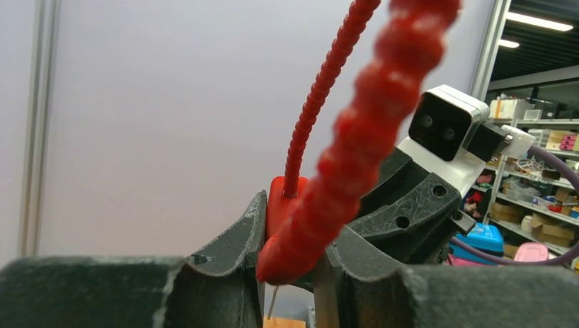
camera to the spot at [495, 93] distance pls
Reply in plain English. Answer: From the viewpoint of this photo, the spot at [495, 93] is 4845 millimeters away.
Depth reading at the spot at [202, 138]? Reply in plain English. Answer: The range from the camera to the spot at [202, 138] is 750 millimeters.
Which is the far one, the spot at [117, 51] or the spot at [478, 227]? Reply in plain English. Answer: In terms of distance to the camera, between the spot at [117, 51] and the spot at [478, 227] the larger belongs to the spot at [478, 227].
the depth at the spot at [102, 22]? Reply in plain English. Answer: The spot at [102, 22] has a depth from the camera of 707 millimeters.
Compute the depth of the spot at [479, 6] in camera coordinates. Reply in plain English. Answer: The z-distance from the camera to the spot at [479, 6] is 706 millimeters.
